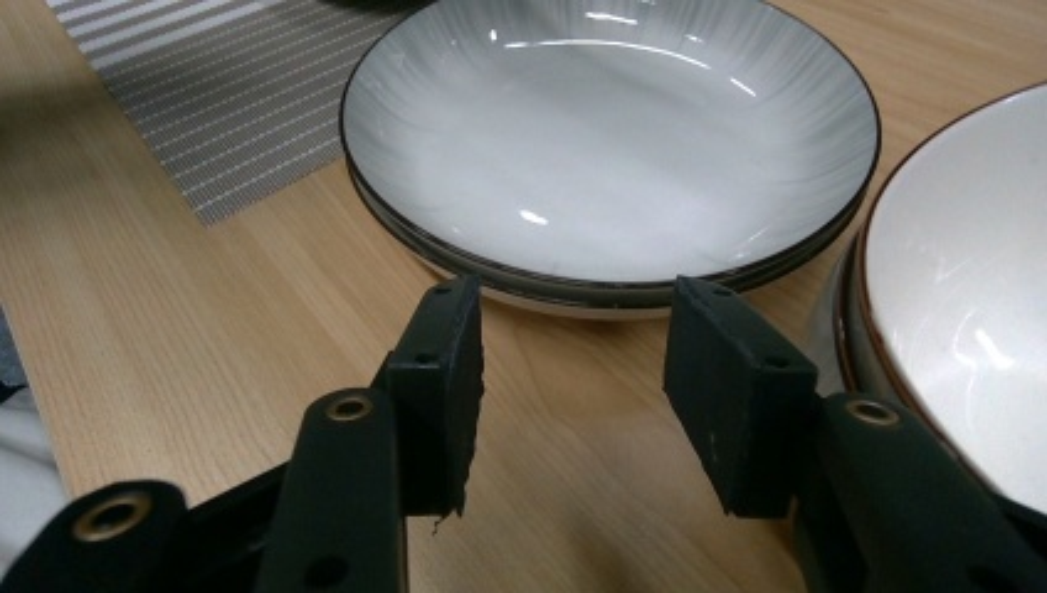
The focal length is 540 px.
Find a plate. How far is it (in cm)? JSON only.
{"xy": [606, 137], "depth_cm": 21.3}
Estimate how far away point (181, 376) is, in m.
0.166
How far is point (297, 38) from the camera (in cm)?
28.7
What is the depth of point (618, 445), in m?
0.149
